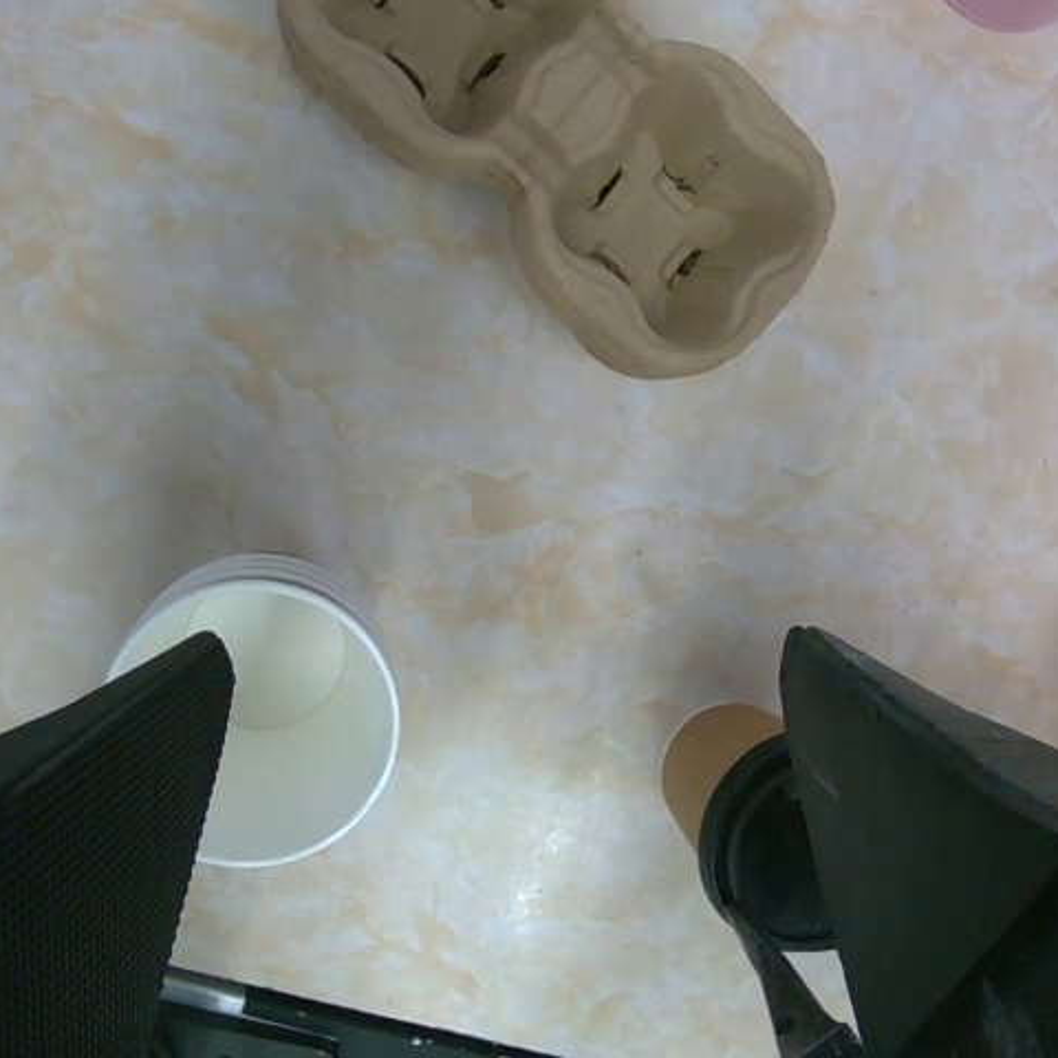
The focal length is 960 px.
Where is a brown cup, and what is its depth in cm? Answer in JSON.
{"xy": [726, 728], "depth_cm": 40.9}
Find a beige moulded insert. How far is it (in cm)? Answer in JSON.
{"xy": [655, 166], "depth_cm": 38.1}
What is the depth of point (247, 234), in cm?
38.5
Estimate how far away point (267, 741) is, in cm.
36.4
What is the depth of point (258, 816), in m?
0.303
